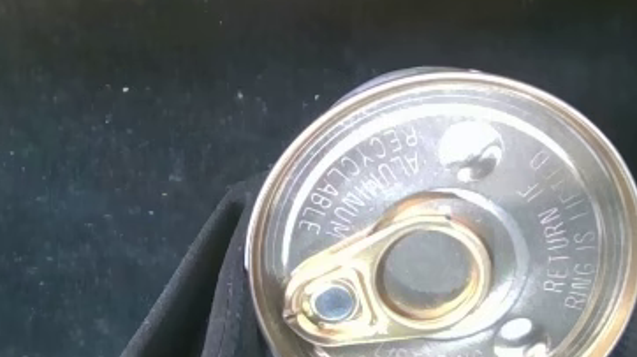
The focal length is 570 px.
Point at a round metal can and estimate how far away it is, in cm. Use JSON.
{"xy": [447, 245], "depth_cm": 10.0}
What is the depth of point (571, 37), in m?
0.111
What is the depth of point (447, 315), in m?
0.103
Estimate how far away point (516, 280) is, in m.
0.102
